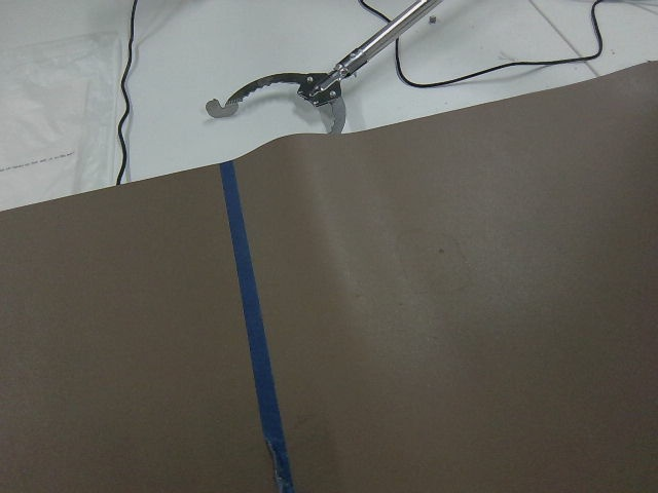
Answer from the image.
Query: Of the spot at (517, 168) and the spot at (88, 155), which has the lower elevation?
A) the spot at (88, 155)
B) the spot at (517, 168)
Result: A
